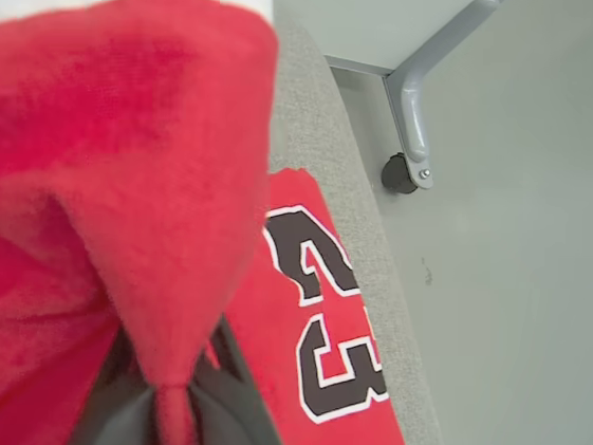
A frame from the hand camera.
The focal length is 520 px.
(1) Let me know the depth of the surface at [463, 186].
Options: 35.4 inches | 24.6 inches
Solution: 35.4 inches
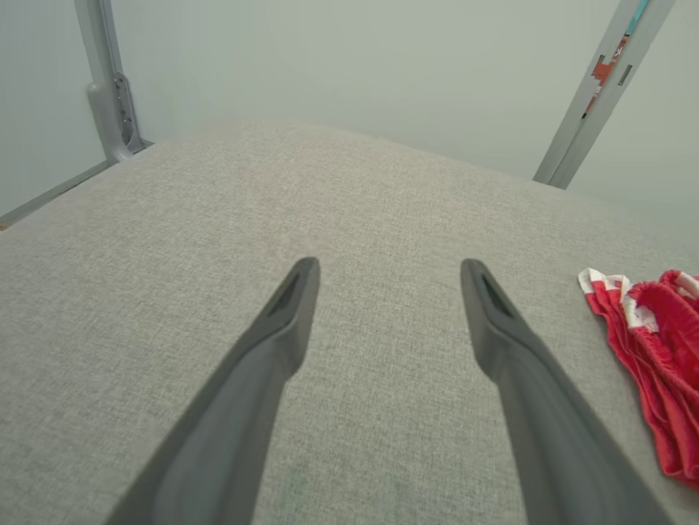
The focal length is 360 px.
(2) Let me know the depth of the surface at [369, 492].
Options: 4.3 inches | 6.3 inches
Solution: 6.3 inches
